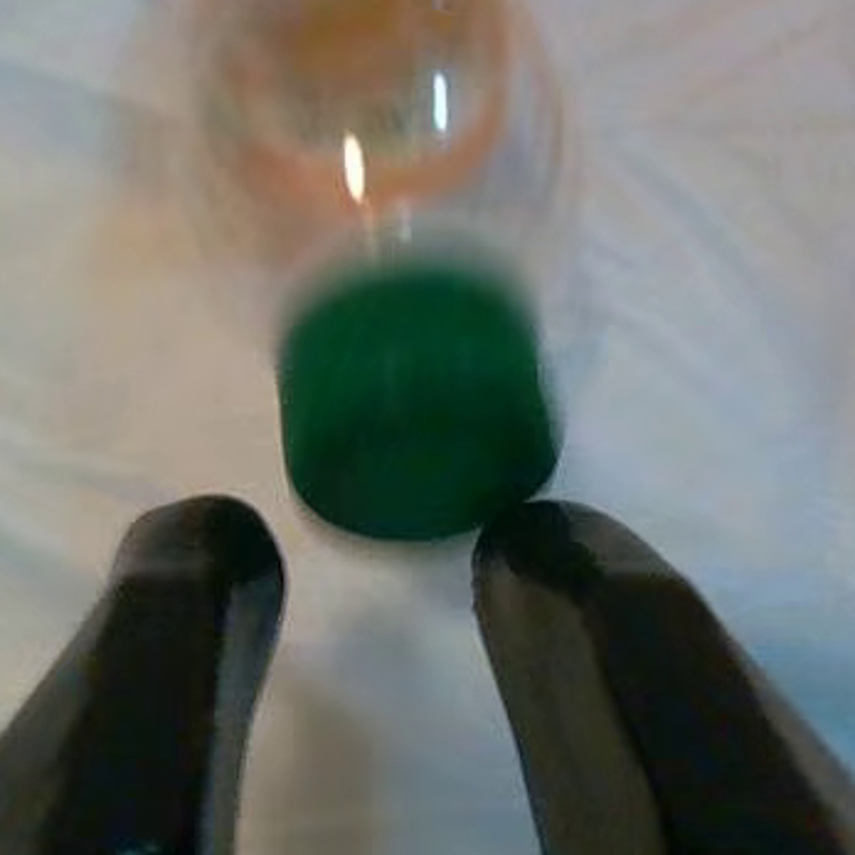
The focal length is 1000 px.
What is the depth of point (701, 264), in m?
0.176
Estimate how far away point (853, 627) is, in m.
0.144
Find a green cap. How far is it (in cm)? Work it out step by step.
Location: (417, 417)
Endpoints: (384, 270), (439, 538)
Size in the image = √((439 - 384)² + (538 - 270)²) = 274 px
Physical size ≈ 2.7 cm
Distance from the camera = focal length · physical size / size in the image = 1000 · 2.7 / 274 = 9.9 cm
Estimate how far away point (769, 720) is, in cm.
6.4
